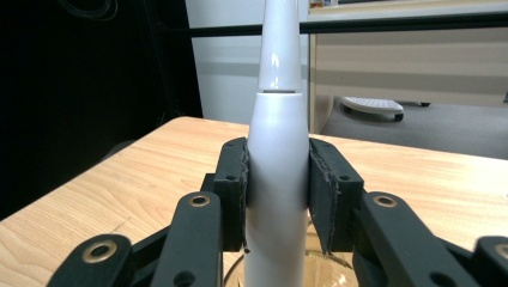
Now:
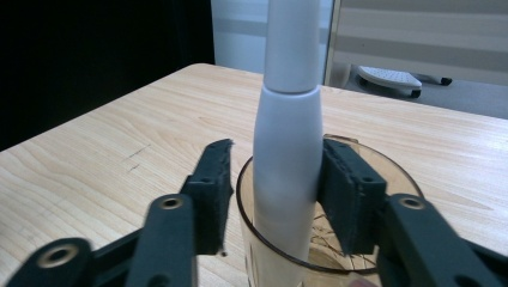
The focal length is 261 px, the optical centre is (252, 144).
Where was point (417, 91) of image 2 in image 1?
[400, 115]
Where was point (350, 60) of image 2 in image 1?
[332, 92]
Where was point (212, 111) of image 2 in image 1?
[194, 172]
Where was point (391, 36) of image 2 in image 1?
[367, 68]
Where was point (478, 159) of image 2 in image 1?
[465, 206]
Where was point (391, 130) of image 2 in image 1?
[375, 180]
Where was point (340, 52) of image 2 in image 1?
[321, 85]
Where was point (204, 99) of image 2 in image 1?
[186, 158]
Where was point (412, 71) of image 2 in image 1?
[392, 98]
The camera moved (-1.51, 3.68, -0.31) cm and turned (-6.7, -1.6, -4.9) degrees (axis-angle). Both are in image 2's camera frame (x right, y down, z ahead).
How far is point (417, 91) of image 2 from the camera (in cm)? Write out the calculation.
Match in image 1: (400, 115)
Lens distortion: small
With the camera's turn undone = (400, 115) rotated by (6.7, 1.6, 4.9) degrees = (416, 96)
Shift in y = 96 - 91 = 5 px, too small to triangulate
Depth by eye ≈ 170.1 cm
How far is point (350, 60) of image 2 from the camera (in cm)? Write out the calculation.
Match in image 1: (332, 92)
Lens distortion: small
With the camera's turn undone = (332, 92) rotated by (6.7, 1.6, 4.9) degrees = (348, 66)
Shift in y = 66 - 60 = 6 px, too small to triangulate
Depth by eye ≈ 131.5 cm
